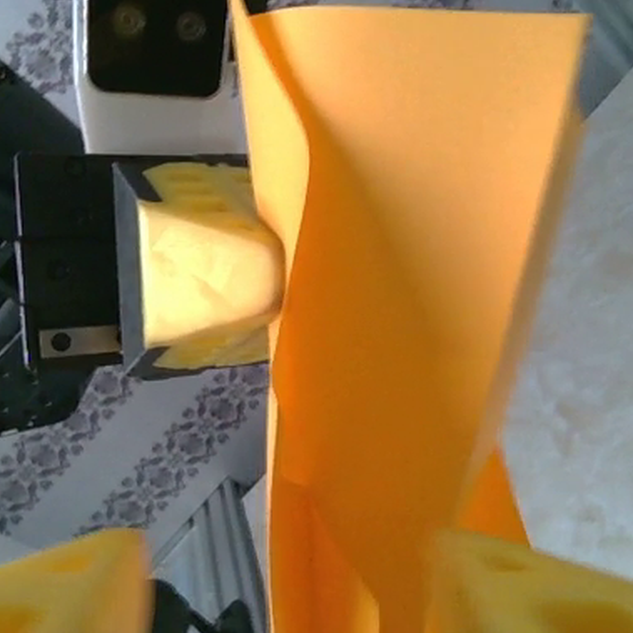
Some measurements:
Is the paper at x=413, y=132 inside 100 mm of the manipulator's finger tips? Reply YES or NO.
YES
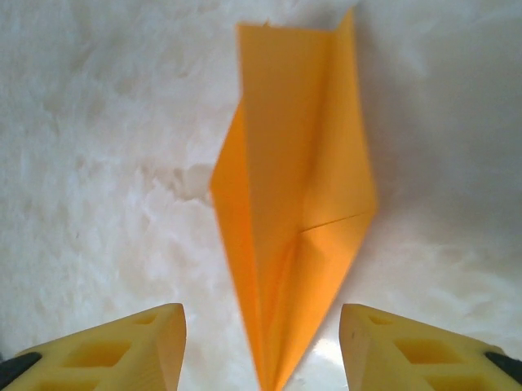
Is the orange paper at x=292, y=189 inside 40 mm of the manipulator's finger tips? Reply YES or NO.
NO
